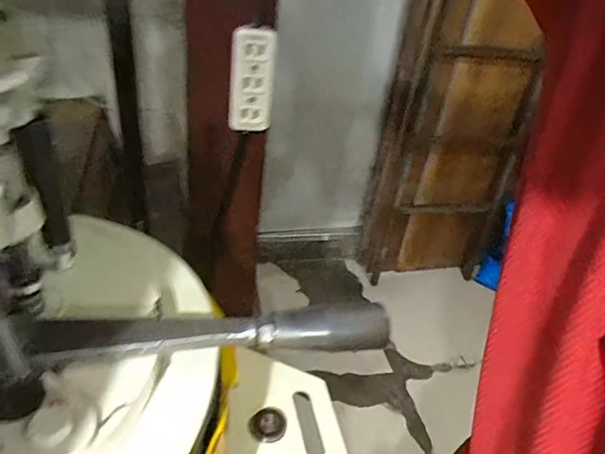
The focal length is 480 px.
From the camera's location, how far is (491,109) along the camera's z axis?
1.73 meters

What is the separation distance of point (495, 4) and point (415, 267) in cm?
99.1

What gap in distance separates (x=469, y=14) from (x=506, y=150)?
582 mm

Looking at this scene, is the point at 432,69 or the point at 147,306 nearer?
the point at 147,306

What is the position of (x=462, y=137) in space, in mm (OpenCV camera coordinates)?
(585, -328, 1755)

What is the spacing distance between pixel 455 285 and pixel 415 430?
0.78 metres

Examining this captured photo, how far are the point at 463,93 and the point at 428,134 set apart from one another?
0.18 metres

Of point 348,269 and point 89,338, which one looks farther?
point 348,269

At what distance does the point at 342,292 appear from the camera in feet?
6.34

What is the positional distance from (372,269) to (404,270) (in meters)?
0.13

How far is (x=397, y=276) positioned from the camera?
6.440 feet

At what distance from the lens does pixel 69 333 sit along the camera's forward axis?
1.064 feet

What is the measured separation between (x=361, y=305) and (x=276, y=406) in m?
0.20

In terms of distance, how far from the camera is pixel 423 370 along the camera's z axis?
1.58 meters

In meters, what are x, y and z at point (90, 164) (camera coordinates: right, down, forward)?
(-0.490, -0.144, 1.108)

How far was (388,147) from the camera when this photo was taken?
177.5 cm

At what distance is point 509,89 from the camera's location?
1719mm

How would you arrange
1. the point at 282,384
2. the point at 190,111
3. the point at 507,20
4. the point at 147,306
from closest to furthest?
the point at 147,306 → the point at 282,384 → the point at 190,111 → the point at 507,20

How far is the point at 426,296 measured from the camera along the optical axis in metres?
1.98

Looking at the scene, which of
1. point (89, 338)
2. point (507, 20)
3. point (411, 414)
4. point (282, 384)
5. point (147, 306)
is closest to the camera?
point (89, 338)

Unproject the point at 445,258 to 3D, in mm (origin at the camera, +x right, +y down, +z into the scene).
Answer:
(588, 128, 1966)

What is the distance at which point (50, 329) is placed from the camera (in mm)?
323

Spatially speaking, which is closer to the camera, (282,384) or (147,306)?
(147,306)
